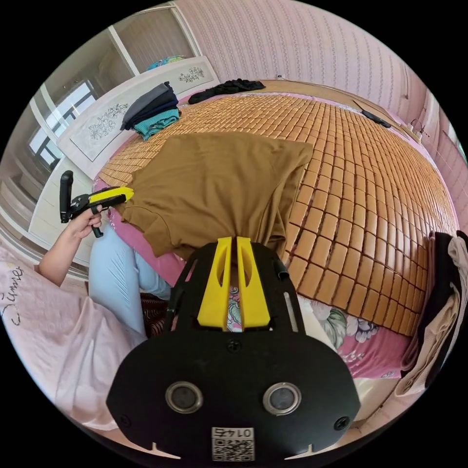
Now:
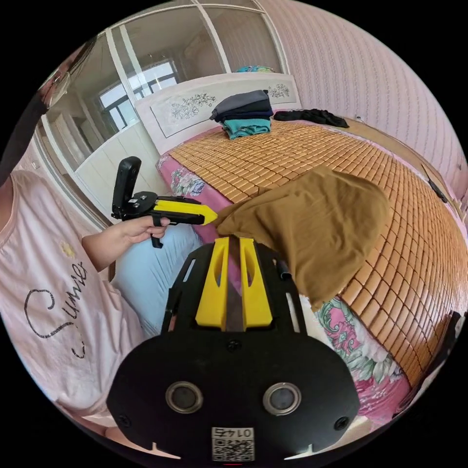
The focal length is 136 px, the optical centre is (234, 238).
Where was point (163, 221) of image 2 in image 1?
moved
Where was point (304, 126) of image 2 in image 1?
[213, 101]
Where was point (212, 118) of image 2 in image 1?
[122, 128]
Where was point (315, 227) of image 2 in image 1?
[197, 196]
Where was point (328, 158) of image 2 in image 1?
[230, 124]
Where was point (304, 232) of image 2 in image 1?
[188, 205]
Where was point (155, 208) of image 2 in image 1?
moved
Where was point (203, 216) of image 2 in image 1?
moved
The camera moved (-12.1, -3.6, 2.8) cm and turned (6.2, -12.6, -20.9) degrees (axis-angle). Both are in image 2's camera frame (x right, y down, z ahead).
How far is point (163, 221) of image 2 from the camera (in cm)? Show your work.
Match in image 1: it moved, so can't triangulate
Depth ≈ 20.2 cm
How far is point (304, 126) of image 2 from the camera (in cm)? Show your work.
Match in image 1: (213, 101)
Lens distortion: too large to triangulate
Depth ≈ 57.9 cm
